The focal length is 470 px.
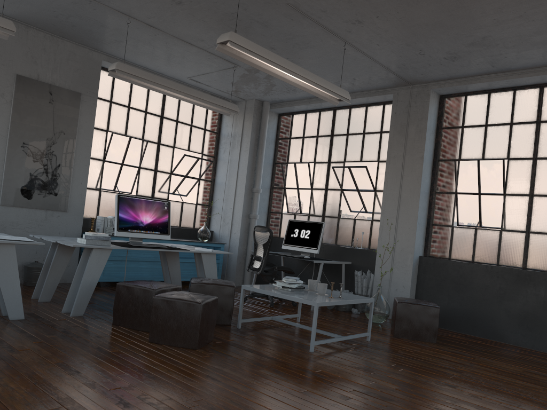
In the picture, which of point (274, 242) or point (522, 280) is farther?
point (274, 242)

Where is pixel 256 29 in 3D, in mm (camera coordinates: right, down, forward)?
(-189, -2121, 5324)

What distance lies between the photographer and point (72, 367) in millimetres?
3127

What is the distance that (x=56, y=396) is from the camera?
2.60 meters

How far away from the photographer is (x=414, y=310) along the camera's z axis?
17.2 ft

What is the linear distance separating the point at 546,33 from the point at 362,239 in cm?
358

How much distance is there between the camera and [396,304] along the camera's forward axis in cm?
531

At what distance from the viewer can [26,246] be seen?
613 centimetres

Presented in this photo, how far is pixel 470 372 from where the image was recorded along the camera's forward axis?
410 centimetres

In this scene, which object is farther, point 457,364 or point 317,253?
point 317,253

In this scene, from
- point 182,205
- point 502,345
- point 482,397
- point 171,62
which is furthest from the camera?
point 182,205

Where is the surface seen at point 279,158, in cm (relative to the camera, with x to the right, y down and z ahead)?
(11, -108, 861)

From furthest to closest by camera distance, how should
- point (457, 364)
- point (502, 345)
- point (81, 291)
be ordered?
point (502, 345) > point (81, 291) > point (457, 364)

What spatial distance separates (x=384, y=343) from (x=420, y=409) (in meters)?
1.90

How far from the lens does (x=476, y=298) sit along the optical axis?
592 cm

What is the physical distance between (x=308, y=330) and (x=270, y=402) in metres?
2.27

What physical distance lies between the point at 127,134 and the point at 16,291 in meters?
3.78

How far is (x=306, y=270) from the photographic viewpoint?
7.74 m

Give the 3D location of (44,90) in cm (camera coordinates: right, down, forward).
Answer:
(-298, -166, 614)

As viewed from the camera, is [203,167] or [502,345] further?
[203,167]

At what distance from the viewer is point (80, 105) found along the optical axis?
6526 mm

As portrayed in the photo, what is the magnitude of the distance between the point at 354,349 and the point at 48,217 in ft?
14.3

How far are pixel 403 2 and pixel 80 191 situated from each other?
15.6ft
